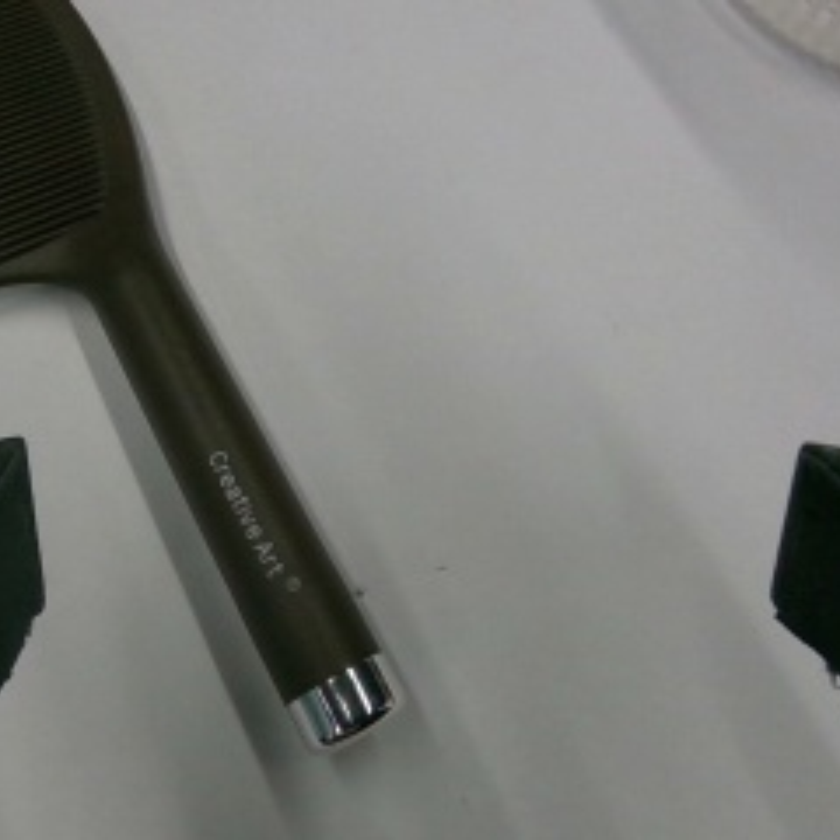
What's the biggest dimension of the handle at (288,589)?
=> 0.10 m
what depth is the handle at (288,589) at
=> 0.13 m
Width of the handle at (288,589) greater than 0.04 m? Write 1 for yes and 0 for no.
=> 0
